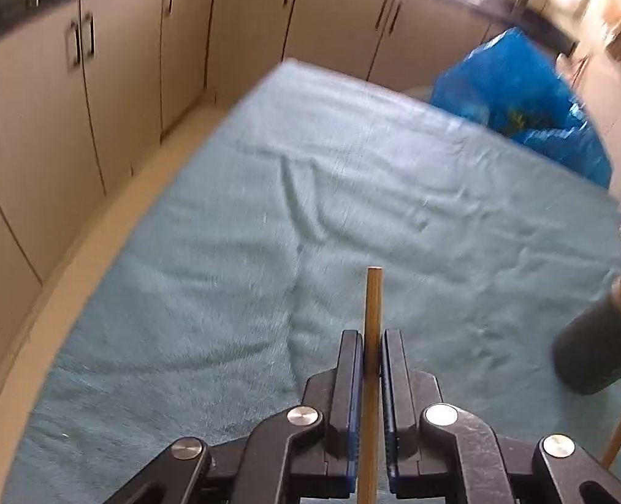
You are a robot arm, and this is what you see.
Q: Taking the spot at pixel [122, 430] as the closer one, how much farther is the spot at pixel [239, 189]? Round it.
A: 6 in
Q: From where this photo was taken, how far away is the spot at pixel [468, 245]? Round it.
A: 14 in
Q: How far into the scene is the spot at pixel [233, 236], counting from the camera? Round it.
A: 12 in
Q: What is the distance between the camera and the spot at pixel [219, 65]? Round it.
A: 60 in
Q: the spot at pixel [152, 221] or the spot at pixel [345, 103] nearer to camera
A: the spot at pixel [152, 221]
Q: What's the 3D distance the spot at pixel [219, 65] to the spot at pixel [152, 221]? Round it.
A: 59 in
